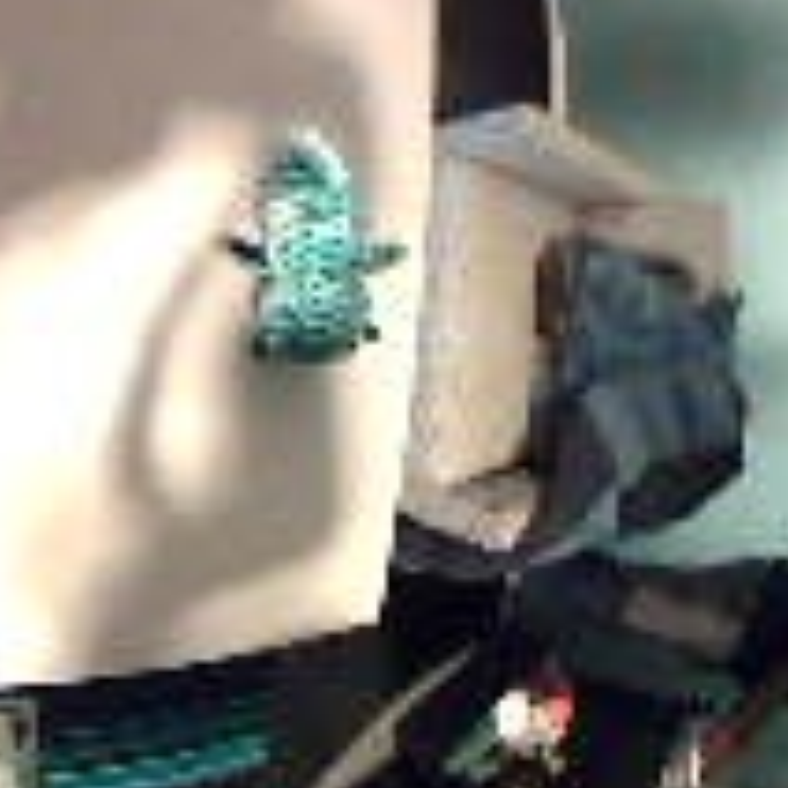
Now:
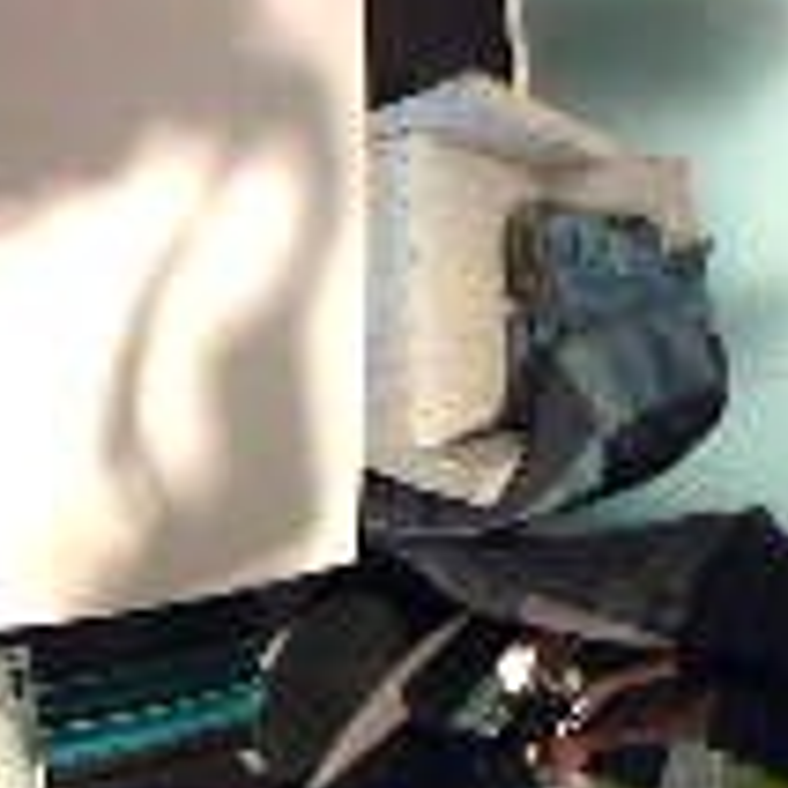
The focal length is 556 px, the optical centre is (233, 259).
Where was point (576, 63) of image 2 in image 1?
[612, 99]
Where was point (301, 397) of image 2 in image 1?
[334, 443]
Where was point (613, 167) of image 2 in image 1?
[652, 207]
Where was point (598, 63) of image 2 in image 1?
[635, 101]
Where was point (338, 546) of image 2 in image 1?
[357, 603]
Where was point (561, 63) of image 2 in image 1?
[597, 98]
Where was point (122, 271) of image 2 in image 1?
[155, 297]
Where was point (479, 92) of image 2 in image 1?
[522, 121]
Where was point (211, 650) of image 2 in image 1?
[218, 703]
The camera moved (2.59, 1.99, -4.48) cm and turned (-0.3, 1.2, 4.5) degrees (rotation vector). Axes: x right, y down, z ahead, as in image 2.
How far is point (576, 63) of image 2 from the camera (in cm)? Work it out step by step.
Match in image 1: (612, 99)
Lens distortion: too large to triangulate
Depth by eye ≈ 197.2 cm
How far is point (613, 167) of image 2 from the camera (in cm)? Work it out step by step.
Match in image 1: (652, 207)
Lens distortion: too large to triangulate
Depth by eye ≈ 123.8 cm
